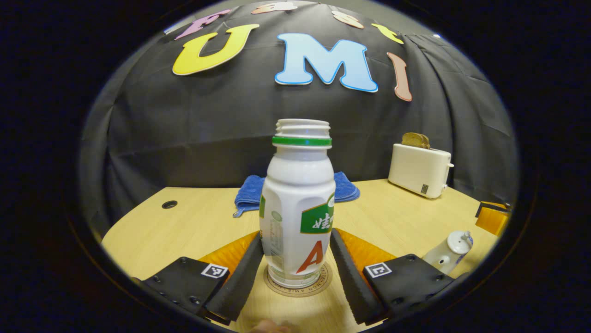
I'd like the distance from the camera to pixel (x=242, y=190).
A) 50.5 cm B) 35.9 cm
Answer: B
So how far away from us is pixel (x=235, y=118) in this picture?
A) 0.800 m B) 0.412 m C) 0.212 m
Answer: B
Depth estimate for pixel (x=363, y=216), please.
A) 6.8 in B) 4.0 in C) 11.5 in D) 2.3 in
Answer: C
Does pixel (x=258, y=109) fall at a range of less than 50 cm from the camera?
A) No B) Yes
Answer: B
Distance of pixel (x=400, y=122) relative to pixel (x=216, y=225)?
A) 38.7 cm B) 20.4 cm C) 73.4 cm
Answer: C
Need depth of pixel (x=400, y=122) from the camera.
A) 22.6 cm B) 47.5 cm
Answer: B
